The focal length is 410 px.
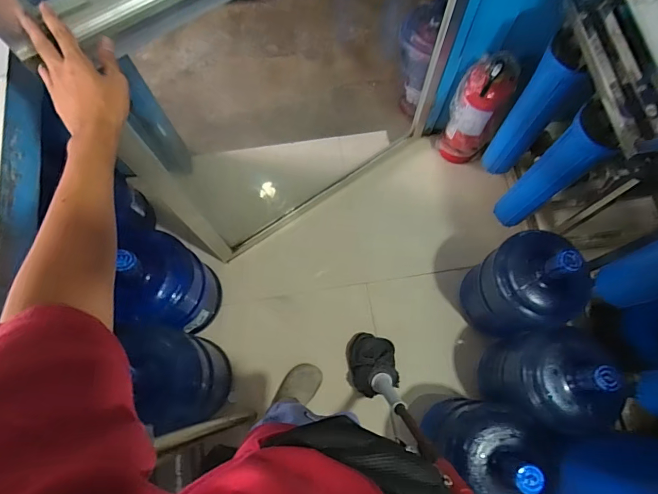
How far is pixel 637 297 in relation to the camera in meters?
0.91

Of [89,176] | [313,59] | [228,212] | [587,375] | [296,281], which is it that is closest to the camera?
[89,176]

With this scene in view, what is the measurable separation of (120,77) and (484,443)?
95.9 centimetres

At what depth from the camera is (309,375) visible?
128.9cm

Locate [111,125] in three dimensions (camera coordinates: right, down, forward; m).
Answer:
(-0.240, -0.134, 0.458)

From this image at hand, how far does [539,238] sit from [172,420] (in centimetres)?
96.7

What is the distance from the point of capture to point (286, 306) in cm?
135.2

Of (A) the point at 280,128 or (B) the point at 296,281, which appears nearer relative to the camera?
(B) the point at 296,281

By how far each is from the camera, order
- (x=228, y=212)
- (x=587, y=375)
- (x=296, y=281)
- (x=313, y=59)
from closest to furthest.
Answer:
1. (x=587, y=375)
2. (x=296, y=281)
3. (x=228, y=212)
4. (x=313, y=59)

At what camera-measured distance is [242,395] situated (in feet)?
4.20

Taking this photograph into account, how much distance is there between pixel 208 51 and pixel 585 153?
1.45 meters

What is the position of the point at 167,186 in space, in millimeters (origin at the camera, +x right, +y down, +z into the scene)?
(-404, -150, 1034)

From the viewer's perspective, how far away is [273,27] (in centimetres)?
174.2

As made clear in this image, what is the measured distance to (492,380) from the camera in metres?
1.15

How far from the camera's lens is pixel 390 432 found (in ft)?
4.16

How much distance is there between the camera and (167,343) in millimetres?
1003

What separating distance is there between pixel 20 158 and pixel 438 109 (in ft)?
3.89

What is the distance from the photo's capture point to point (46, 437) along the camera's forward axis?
0.643 feet

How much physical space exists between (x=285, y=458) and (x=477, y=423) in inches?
26.77

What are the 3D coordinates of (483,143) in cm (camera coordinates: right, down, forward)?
(52.7, -35.2, 139.2)

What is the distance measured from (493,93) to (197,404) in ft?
3.84

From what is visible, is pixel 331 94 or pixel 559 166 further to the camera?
pixel 331 94
